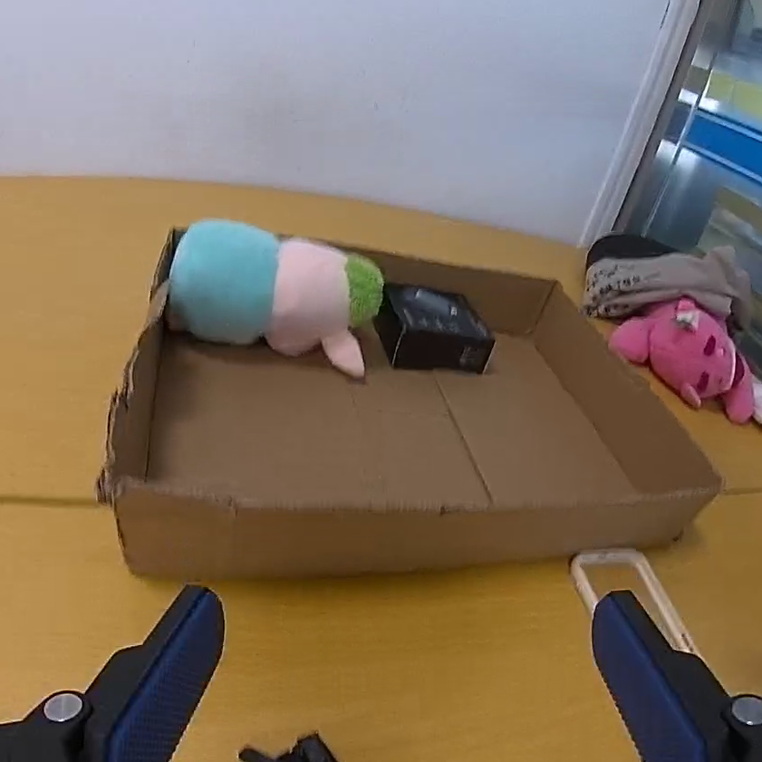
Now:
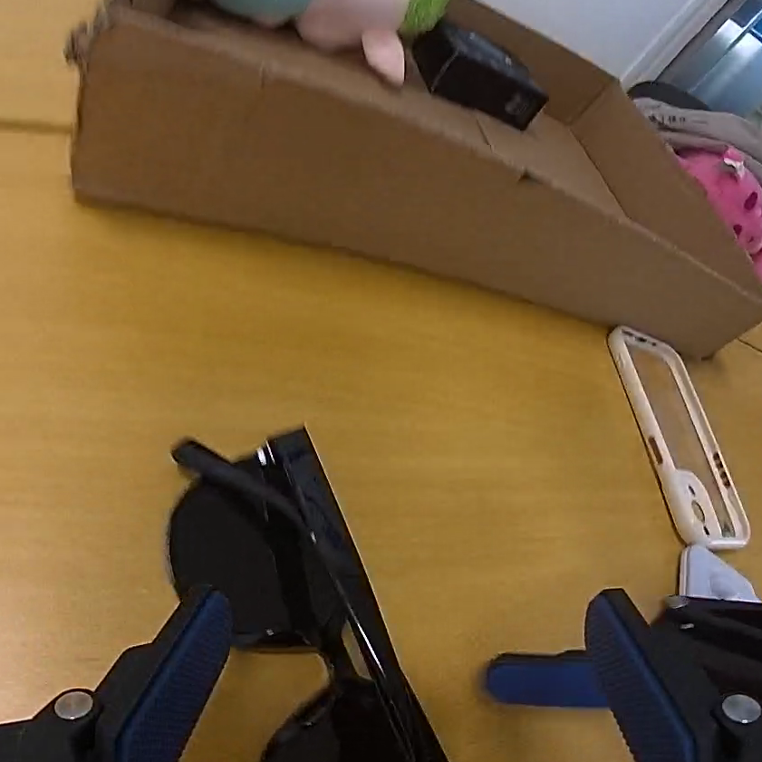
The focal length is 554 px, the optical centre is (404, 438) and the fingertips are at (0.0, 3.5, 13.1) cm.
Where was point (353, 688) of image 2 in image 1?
out of view
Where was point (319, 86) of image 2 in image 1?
[274, 507]
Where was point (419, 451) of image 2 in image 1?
[409, 720]
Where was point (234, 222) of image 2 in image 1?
[248, 577]
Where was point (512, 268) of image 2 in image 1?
[465, 556]
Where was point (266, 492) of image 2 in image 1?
out of view
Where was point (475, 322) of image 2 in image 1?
[447, 600]
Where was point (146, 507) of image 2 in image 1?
out of view
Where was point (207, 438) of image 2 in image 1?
[258, 744]
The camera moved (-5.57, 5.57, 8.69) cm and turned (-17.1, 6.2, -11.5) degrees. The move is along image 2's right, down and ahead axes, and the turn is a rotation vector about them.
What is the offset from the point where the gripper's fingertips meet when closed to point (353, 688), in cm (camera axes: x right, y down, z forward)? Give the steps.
Same point in image 1: out of view, so can't triangulate
Estimated depth ≈ 15.1 cm
Right of the camera ≈ -1.5 cm
Down from the camera ≈ 7.3 cm
Offset = (right, down, depth) - fingertips = (-1.5, 7.3, 15.1) - (0.0, 3.5, 13.1) = (-1.5, 3.8, 2.0) cm
Would closing now pinch that exact spot? no
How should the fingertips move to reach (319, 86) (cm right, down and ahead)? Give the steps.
Same point in image 1: (274, 507)
Lens distortion: too large to triangulate
Estimated depth ≈ 14.6 cm
Right of the camera ≈ -2.6 cm
Down from the camera ≈ -11.0 cm
Offset = (right, down, depth) - fingertips = (-2.6, -11.0, 14.6) - (0.0, 3.5, 13.1) = (-2.6, -14.5, 1.5) cm
Would closing now pinch that exact spot? no
